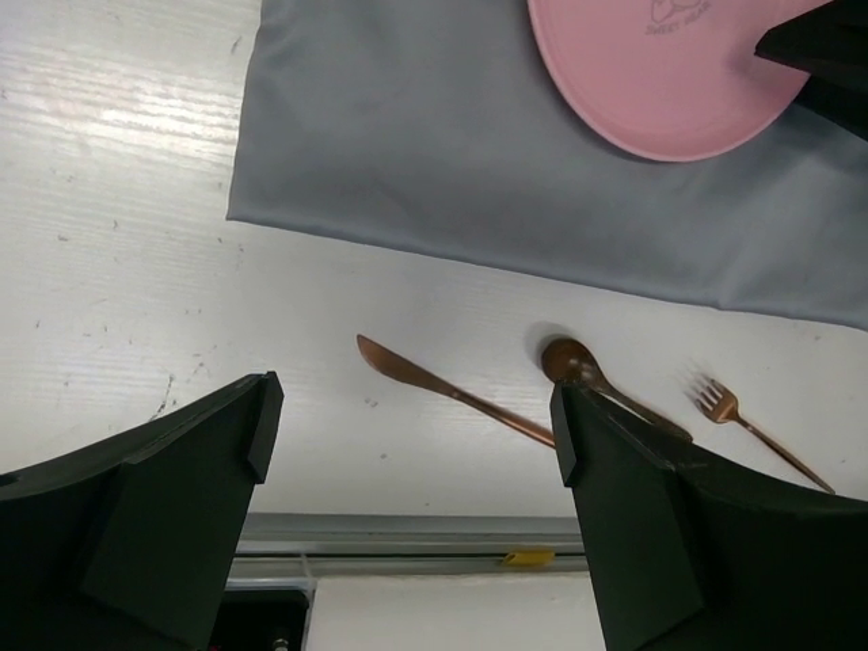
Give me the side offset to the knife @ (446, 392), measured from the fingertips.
It's 1.3 cm right.
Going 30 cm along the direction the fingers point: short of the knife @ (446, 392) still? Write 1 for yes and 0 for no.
0
